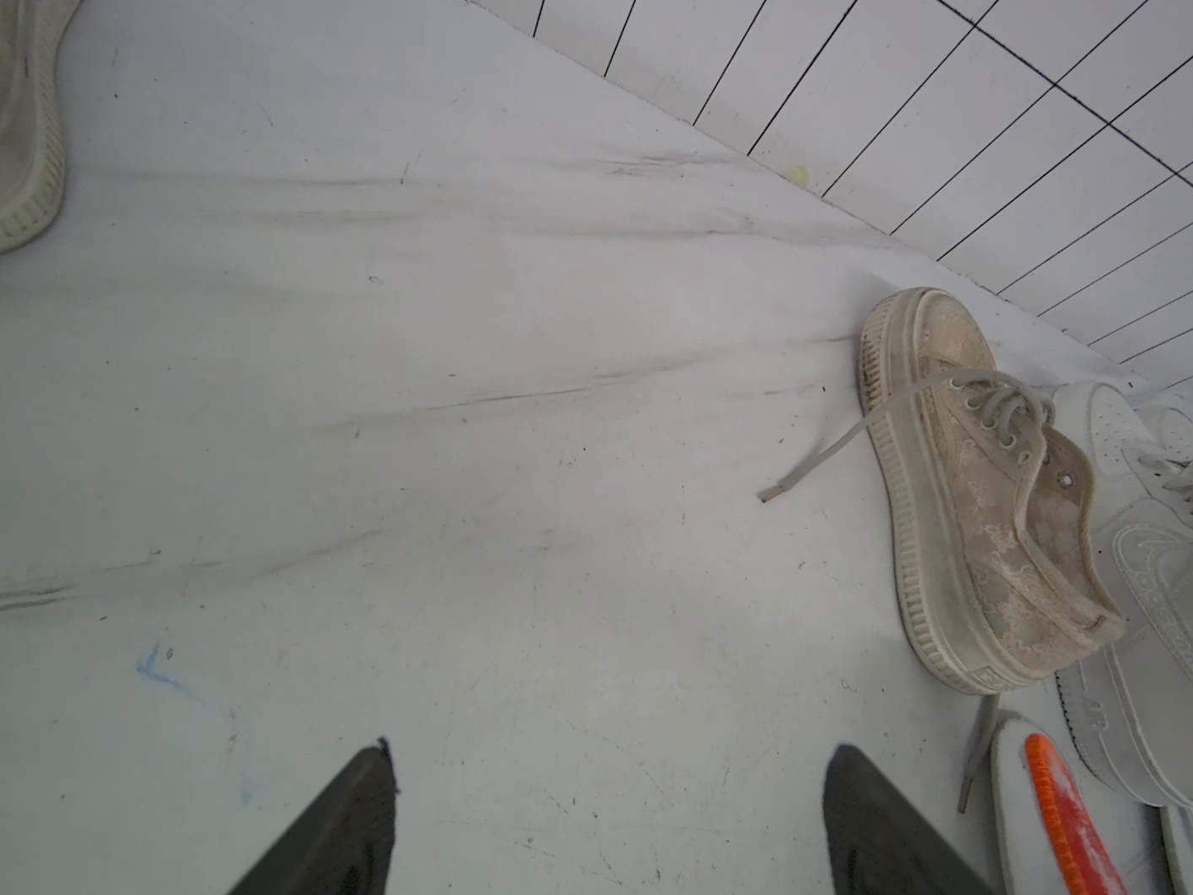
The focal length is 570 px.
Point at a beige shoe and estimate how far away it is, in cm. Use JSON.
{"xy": [1005, 603], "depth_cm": 29.2}
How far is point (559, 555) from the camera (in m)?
0.26
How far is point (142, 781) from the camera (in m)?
0.18
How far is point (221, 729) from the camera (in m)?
0.19
